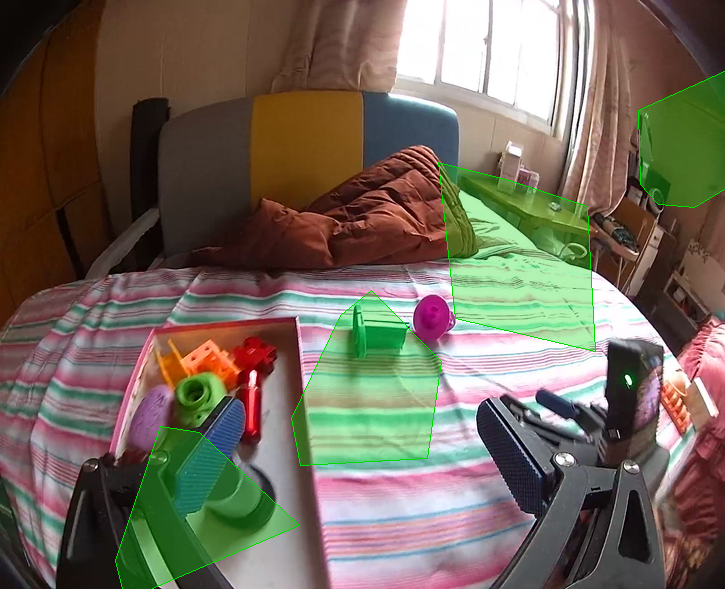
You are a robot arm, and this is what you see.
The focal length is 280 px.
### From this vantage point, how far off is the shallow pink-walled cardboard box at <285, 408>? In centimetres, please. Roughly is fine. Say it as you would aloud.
twenty-five centimetres

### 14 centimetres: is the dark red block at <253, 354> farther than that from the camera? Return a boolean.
true

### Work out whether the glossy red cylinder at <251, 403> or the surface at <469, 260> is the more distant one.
the surface at <469, 260>

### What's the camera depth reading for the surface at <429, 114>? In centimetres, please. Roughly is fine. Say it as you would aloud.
eighty-one centimetres

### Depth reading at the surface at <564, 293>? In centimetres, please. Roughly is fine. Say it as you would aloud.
forty-seven centimetres

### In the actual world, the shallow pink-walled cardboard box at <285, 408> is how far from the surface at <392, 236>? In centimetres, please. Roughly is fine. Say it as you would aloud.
thirty-two centimetres

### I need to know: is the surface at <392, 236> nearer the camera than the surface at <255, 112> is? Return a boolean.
true

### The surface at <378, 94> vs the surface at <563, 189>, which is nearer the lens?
the surface at <378, 94>

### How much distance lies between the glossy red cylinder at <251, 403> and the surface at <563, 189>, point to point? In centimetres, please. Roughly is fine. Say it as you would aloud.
one hundred eighty-seven centimetres

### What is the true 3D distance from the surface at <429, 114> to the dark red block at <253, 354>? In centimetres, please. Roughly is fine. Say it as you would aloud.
one hundred two centimetres

